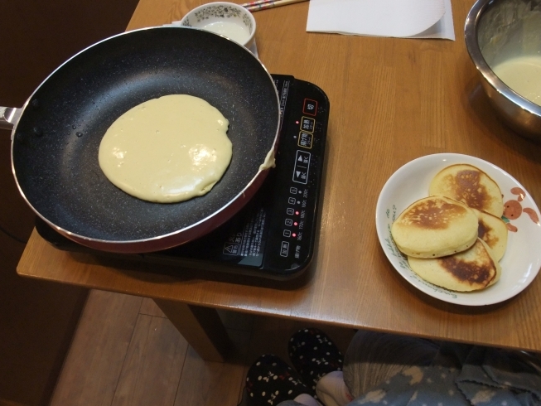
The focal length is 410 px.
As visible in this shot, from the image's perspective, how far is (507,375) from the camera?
25.5 inches

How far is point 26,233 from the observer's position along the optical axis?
1121 mm

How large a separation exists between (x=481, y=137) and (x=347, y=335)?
2.57ft

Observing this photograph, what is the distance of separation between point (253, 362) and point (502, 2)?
1.05 m

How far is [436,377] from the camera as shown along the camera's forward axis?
700mm

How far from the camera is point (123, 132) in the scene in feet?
2.11

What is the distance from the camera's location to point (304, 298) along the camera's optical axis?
549 mm

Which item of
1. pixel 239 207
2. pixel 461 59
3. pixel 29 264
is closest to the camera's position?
pixel 239 207

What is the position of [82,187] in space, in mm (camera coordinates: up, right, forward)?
(23, -279, 611)

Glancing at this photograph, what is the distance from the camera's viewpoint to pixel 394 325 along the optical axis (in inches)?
20.6

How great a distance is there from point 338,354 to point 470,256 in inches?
29.4

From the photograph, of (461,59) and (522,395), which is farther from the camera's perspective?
(461,59)

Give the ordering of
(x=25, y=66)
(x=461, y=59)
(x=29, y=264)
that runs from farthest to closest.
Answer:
(x=25, y=66) > (x=461, y=59) > (x=29, y=264)

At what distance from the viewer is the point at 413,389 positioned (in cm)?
70

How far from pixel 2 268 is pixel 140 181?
0.68 meters

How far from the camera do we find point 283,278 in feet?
1.74

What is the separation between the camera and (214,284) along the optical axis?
57 cm

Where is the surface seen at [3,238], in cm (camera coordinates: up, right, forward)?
(-9, -68, 105)

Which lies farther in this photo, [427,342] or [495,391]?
[427,342]

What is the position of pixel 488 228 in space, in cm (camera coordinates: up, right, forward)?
(-3, 30, 55)

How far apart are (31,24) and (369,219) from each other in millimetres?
1022

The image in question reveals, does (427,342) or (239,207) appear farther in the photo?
(427,342)

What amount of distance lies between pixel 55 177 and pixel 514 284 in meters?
0.64
